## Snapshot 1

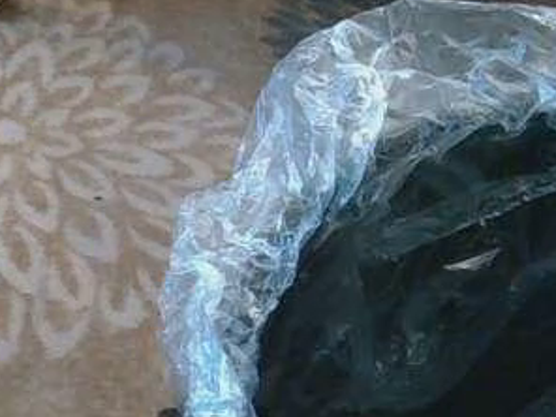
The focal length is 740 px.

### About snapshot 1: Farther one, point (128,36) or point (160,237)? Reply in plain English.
That would be point (128,36).

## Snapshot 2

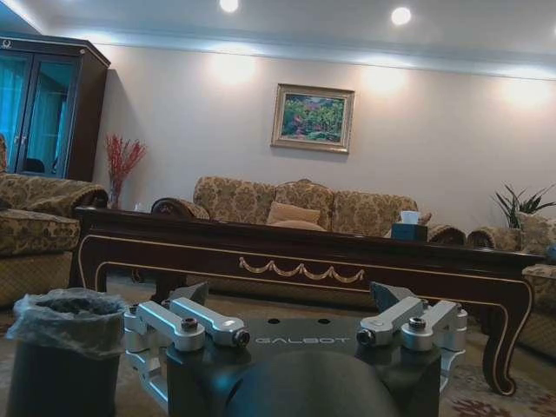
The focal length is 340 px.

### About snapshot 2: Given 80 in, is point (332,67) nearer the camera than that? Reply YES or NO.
NO

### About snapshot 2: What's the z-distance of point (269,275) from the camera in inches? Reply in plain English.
It's about 50.2 in away.

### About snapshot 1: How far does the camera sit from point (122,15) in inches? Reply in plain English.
The depth is 31.0 in.

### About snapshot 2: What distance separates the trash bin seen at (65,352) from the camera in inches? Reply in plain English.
28.5 in.

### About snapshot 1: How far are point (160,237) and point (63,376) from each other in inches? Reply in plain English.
That's roughly 6.1 in.

